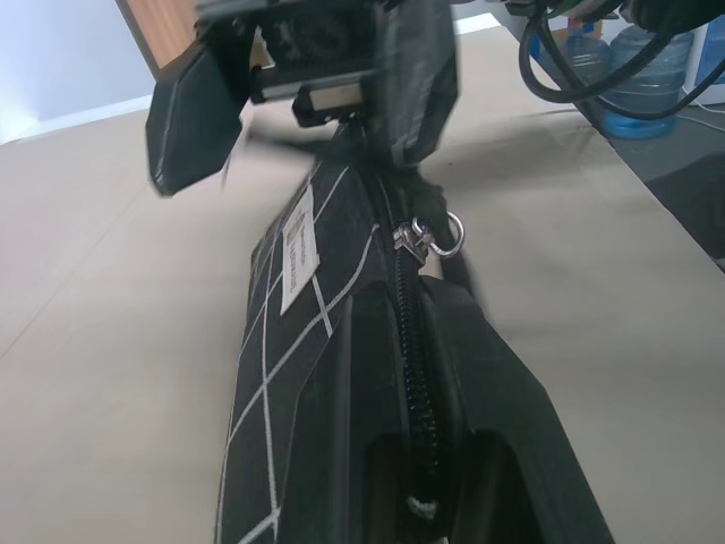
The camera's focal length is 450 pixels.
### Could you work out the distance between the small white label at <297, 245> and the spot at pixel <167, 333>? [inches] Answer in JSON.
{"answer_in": 5.4}

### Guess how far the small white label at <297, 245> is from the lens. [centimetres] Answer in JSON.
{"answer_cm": 16.3}

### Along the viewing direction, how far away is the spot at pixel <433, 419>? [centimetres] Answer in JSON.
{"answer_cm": 6.4}

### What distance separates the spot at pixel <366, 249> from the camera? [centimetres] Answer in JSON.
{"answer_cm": 11.3}

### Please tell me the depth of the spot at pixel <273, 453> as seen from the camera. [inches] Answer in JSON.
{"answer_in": 4.8}

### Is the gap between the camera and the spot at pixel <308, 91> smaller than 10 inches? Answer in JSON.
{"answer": true}

